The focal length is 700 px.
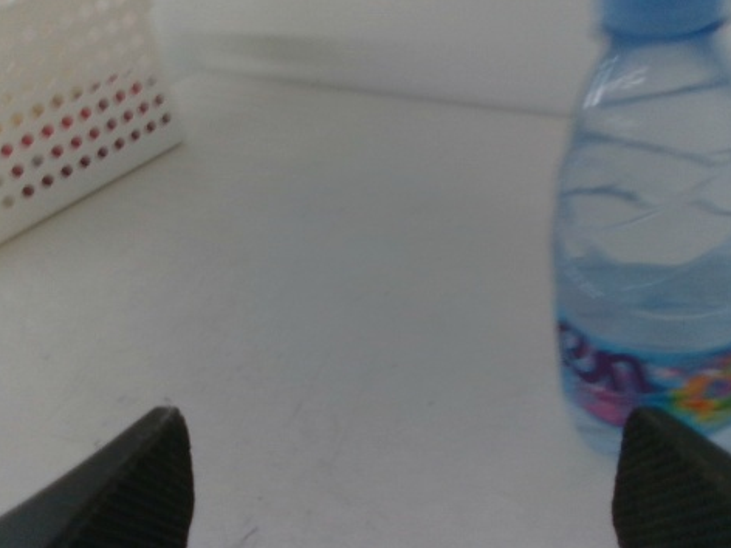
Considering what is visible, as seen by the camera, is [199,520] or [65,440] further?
[65,440]

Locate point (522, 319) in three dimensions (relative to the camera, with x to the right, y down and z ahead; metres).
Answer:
(0.074, 0.022, 0.330)

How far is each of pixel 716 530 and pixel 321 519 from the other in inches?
7.34

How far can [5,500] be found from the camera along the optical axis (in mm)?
287

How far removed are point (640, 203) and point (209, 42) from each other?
60.1 centimetres

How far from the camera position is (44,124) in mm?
476

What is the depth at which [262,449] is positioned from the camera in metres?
0.288

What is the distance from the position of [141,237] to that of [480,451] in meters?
0.285

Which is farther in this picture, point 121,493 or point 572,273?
point 572,273

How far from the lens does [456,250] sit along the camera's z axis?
389 mm

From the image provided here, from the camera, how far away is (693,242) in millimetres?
194

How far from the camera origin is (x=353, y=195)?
0.461 m

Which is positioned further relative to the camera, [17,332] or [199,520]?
[17,332]

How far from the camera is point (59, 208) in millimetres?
504

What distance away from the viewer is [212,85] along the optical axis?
0.700 metres

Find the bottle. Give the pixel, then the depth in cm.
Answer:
(669, 228), 19.4 cm

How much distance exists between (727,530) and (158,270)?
1.236 ft

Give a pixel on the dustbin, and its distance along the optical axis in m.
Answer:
[13,126], 0.459 m

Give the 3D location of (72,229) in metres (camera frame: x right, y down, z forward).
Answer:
(-0.203, -0.030, 0.483)
